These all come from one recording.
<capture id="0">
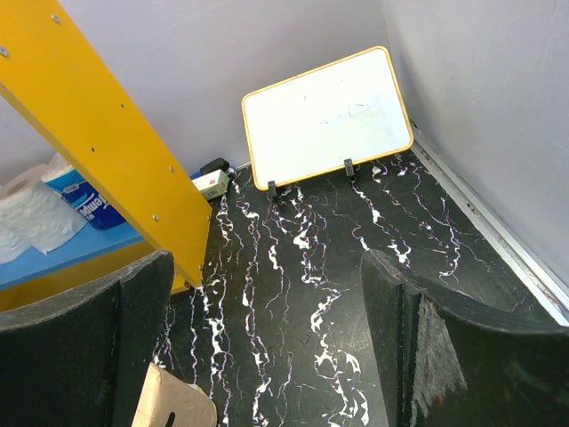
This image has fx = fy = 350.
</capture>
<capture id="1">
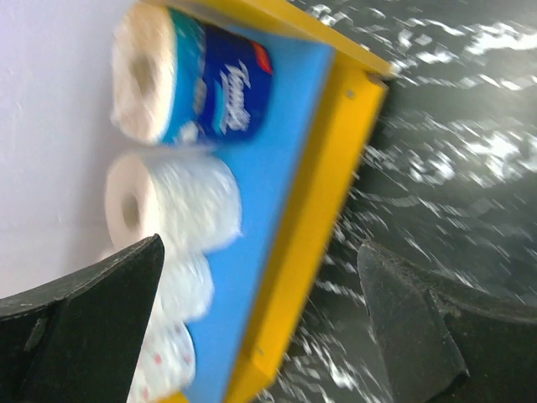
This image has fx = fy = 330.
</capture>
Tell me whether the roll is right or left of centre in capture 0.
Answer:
left
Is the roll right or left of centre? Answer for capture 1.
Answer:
left
